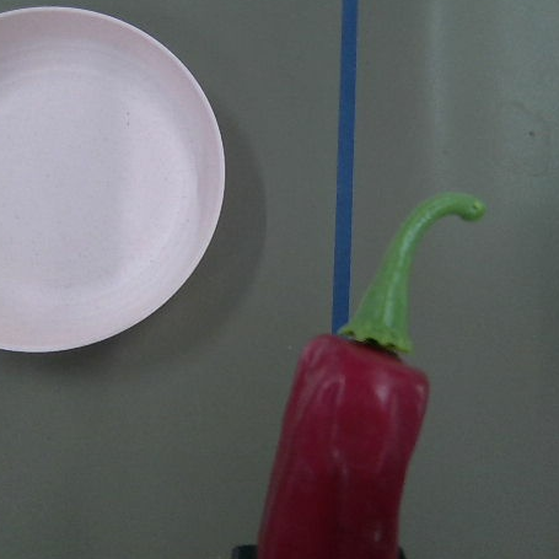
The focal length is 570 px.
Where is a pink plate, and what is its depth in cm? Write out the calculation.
Location: (52, 175)
Edges: (54, 7), (54, 350)
Span in pixels = 350 - 7 = 343 px
Actual span ≈ 20.1 cm
Distance from the camera = focal length × actual span / span in pixels = 570 × 20.1 / 343 = 33.4 cm
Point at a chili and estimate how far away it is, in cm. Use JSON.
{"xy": [345, 450], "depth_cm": 11.9}
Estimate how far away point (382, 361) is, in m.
0.12
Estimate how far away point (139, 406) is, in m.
0.33
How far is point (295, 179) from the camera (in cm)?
35.3
